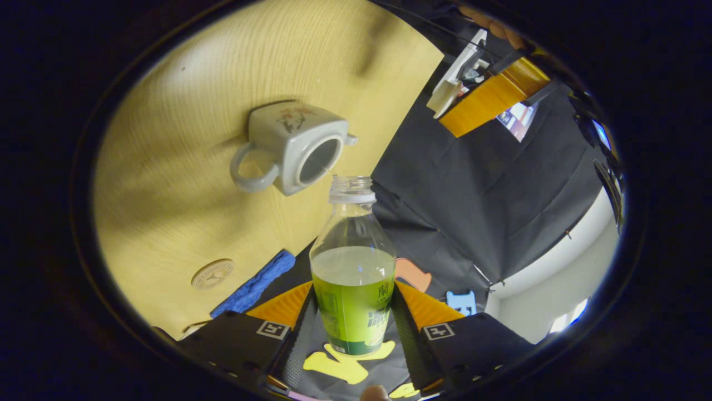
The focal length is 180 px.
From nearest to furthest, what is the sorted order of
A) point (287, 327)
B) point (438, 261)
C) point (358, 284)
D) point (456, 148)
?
1. point (287, 327)
2. point (358, 284)
3. point (456, 148)
4. point (438, 261)

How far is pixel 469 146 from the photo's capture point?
822 mm

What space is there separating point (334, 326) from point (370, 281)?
5.6 cm

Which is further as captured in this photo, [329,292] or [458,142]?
[458,142]

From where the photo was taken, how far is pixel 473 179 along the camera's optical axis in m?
0.849

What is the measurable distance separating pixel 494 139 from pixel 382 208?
894 millimetres

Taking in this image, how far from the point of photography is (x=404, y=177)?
3.429ft

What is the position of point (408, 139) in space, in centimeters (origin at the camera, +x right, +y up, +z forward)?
(27.8, 41.1, 89.6)

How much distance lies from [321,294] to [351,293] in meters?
0.024

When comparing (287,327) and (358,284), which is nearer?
(287,327)

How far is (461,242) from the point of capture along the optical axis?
1.084 meters

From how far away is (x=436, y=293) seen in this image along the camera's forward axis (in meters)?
0.858

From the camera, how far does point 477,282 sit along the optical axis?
1074 mm

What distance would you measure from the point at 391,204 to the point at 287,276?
757mm

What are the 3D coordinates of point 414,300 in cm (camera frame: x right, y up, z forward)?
(3.6, -6.9, 9.5)

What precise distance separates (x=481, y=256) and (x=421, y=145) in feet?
3.377

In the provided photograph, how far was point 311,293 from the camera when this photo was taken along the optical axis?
0.108 meters

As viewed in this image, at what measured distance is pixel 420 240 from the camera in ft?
3.266

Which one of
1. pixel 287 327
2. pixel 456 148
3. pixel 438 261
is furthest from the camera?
pixel 438 261

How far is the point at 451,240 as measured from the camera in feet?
3.653

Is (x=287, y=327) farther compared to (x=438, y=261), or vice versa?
(x=438, y=261)

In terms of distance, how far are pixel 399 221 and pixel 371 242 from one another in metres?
0.957

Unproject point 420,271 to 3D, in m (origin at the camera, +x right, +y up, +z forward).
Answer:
(0.347, -0.419, 0.883)
